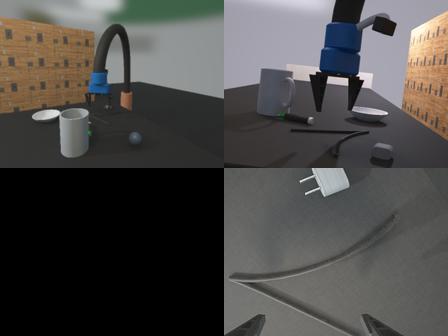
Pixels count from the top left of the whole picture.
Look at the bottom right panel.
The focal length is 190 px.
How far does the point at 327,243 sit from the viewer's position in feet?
0.64

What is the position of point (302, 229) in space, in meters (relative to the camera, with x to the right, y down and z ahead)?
(-0.033, -0.022, 0.188)

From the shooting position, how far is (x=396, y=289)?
213 millimetres

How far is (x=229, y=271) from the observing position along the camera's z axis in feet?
0.60

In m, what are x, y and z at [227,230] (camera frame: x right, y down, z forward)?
(-0.111, -0.023, 0.177)

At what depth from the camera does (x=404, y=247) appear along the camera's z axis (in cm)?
20.6

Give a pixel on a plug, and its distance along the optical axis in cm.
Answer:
[329,177], 16.6 cm

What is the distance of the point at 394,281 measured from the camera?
21.1 centimetres

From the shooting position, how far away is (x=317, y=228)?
0.623 ft

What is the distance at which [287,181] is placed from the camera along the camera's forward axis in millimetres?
178

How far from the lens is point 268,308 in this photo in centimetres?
19.7
